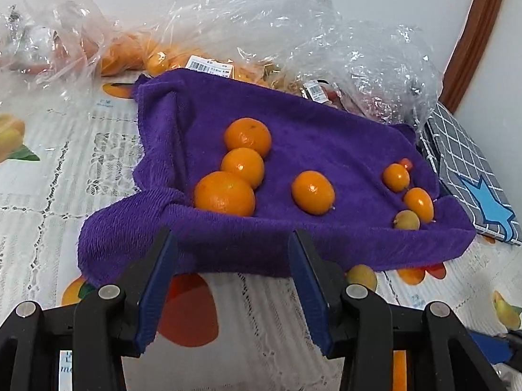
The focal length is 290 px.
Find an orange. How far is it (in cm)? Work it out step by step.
Position in the image: (223, 193)
Endpoints: (195, 187), (254, 198)
Span in pixels = √((254 - 195)² + (198 - 187)²) = 60 px
Physical span ≈ 3.9 cm
Distance from the camera = focal length × physical span / span in pixels = 290 × 3.9 / 60 = 18.9 cm
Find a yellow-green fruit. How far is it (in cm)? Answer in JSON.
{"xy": [360, 274], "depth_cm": 17.2}
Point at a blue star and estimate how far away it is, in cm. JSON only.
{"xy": [480, 195], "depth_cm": 35.6}
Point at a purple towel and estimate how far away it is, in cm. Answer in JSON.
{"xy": [186, 109], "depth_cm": 27.0}
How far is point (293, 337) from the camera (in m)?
0.144
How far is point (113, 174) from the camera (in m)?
0.204
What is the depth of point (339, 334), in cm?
6.5
